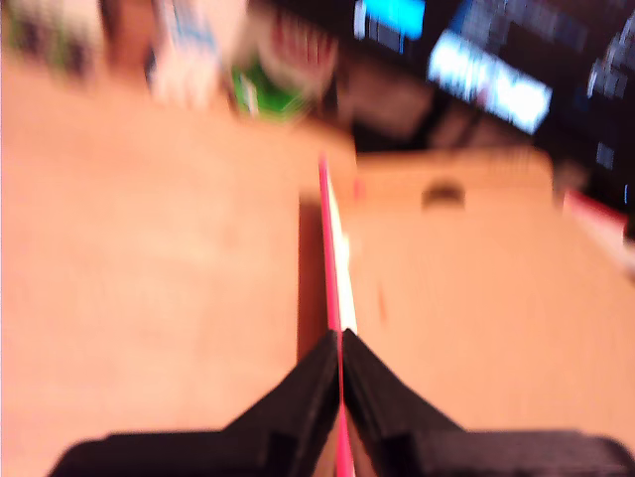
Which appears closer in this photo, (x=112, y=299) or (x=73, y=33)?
(x=112, y=299)

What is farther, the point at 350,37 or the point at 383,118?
the point at 383,118

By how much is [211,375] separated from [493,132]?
0.420 m

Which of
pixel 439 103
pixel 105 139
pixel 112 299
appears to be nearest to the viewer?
pixel 112 299

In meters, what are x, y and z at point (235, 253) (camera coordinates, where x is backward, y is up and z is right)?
(-0.336, -0.005, -0.070)

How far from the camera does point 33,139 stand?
33.2 cm

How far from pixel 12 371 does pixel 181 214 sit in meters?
0.164

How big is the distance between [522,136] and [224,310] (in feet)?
1.335

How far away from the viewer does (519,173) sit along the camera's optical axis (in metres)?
0.428

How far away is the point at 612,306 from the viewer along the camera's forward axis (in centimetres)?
32.6

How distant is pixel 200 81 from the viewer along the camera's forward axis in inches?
18.75

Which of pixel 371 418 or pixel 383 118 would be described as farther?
pixel 383 118

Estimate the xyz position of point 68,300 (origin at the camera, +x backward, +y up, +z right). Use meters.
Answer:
(-0.245, -0.029, -0.141)

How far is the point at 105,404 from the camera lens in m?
0.214

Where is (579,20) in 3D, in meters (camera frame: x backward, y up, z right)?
(-0.447, 0.226, 0.249)

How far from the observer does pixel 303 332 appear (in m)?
0.306

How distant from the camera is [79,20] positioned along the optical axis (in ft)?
1.342

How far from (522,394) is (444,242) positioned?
139 mm

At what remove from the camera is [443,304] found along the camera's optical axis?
12.41 inches

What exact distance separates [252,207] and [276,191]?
4.5 cm

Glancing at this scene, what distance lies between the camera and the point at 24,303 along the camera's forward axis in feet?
0.764

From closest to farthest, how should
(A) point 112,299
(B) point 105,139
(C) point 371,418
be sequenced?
(C) point 371,418
(A) point 112,299
(B) point 105,139

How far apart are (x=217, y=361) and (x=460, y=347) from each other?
15.0 centimetres
